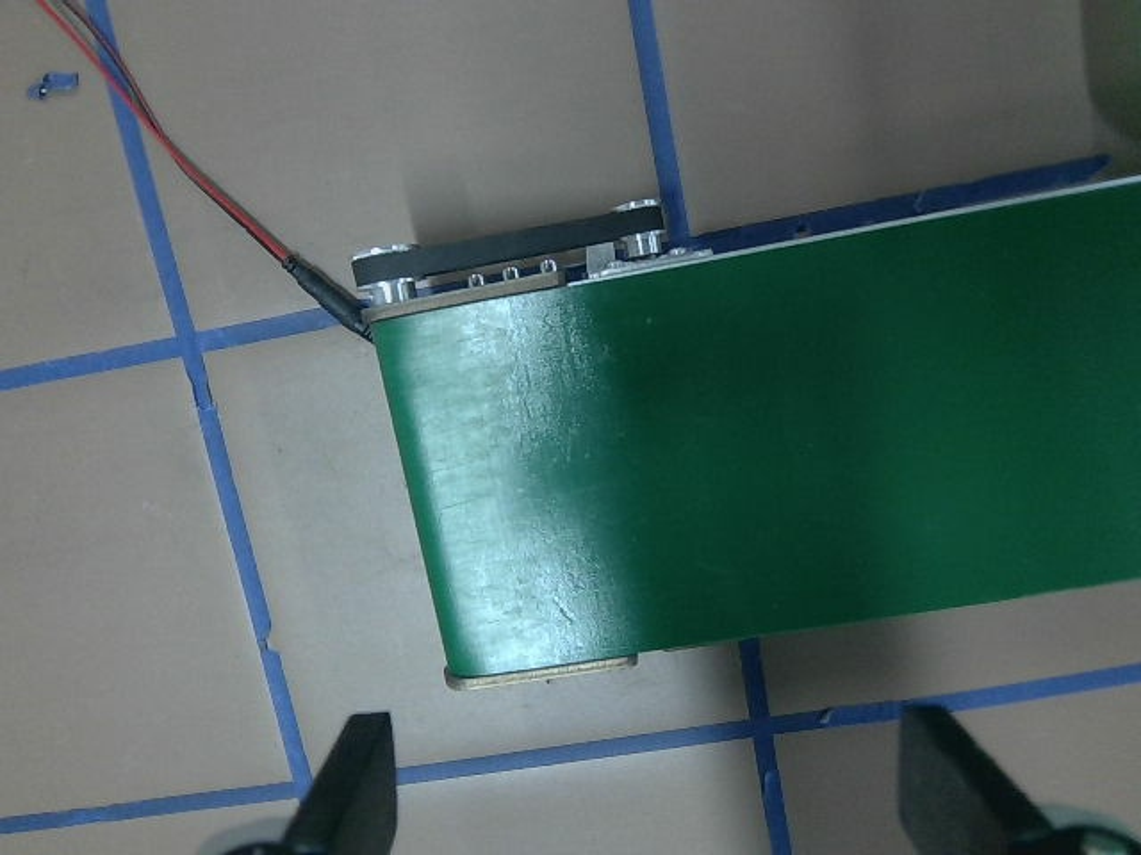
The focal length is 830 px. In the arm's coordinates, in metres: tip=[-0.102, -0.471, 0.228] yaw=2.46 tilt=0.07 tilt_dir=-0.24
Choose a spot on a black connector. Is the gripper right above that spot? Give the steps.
Black connector: at (314, 284)
Going straight down, the gripper lands at: (635, 516)
Gap right in the picture ~ -0.146 m
Gap up in the picture ~ 0.096 m
Picture right, in the arm's axes = (cos(yaw), sin(yaw)) = (cos(2.46), sin(2.46)) = (-0.777, 0.630)
Picture up, in the arm's axes = (-sin(yaw), cos(yaw)) = (-0.630, -0.777)
Move = gap right * picture right + gap up * picture up = -0.146 * (-0.777, 0.630) + 0.096 * (-0.630, -0.777) = (0.053, -0.167) m
New position = tip + move = (-0.102, -0.471) + (0.053, -0.167) = (-0.049, -0.638) m
Length of the move = sqrt(0.053**2 + (-0.167)**2) = 0.175 m
Lined up (within 0.02 m)? 0.175 >= 0.02, so no
